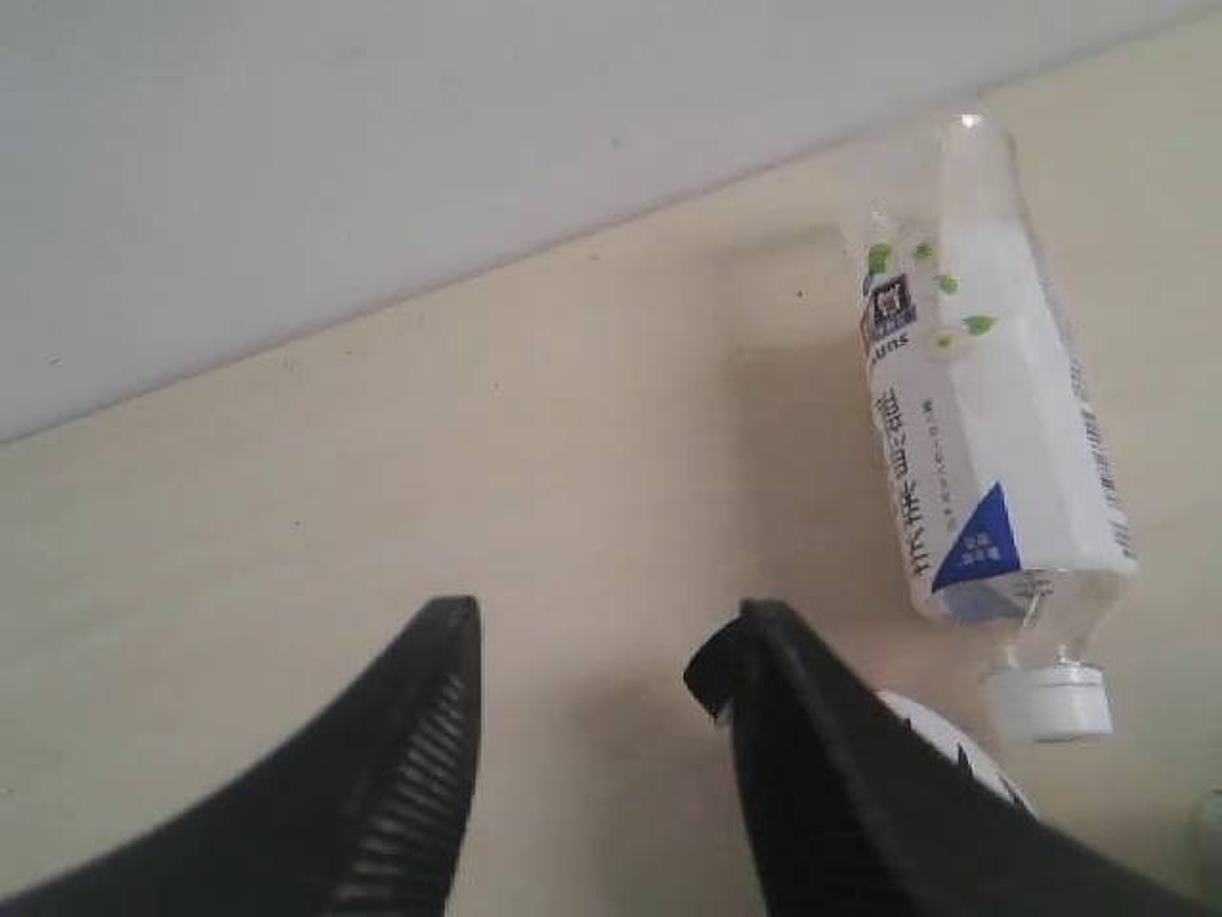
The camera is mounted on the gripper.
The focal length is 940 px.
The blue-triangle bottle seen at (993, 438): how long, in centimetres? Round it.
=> 19 centimetres
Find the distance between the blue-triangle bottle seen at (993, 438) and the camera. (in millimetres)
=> 272 millimetres
